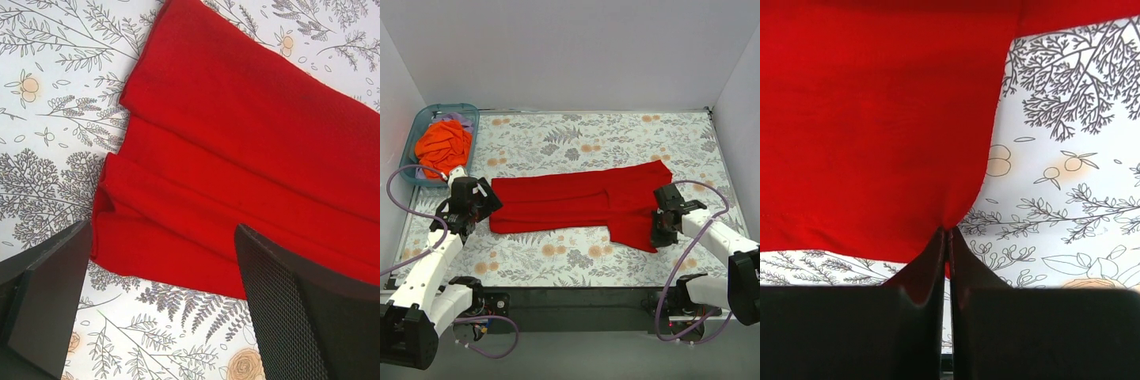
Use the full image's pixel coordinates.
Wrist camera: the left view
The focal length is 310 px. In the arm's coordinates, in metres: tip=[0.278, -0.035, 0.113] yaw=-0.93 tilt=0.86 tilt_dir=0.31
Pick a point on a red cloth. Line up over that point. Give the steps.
Red cloth: at (249, 158)
Where the gripper would land: (123, 210)
Error right in the picture ≈ 0.113 m
Error up in the picture ≈ 0.039 m
Picture right, in the arm's axes = (cos(yaw), sin(yaw)) = (cos(-0.93), sin(-0.93)) = (0.598, -0.802)
Picture up, in the arm's axes = (-sin(yaw), cos(yaw)) = (0.802, 0.598)
Move = error right × picture right + error up × picture up = 0.113 × (0.598, -0.802) + 0.039 × (0.802, 0.598) = (0.099, -0.067) m
Target = tip + move = (0.278, -0.035) + (0.099, -0.067) = (0.377, -0.102) m
Distance to move = √(0.099² + (-0.067)²) = 0.120 m
Lined up already (within 0.02 m)? 0.120 ≥ 0.02, so no
